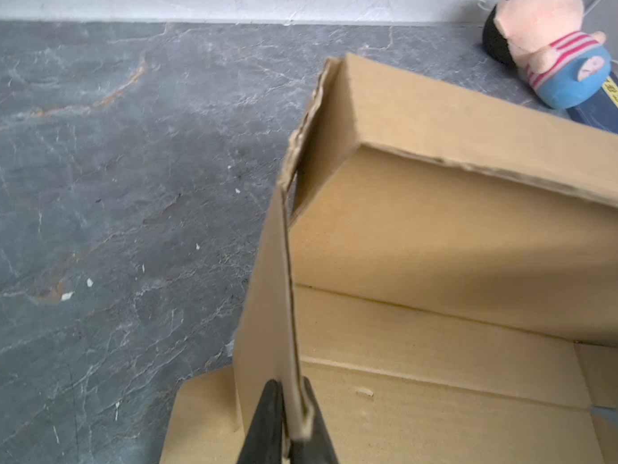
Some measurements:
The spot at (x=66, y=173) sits 216 mm from the camera.
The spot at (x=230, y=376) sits 186 mm from the camera.
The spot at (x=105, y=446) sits 158 mm from the camera.
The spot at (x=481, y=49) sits 479 mm from the camera.
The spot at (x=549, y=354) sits 279 mm from the camera.
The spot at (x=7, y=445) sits 147 mm from the camera.
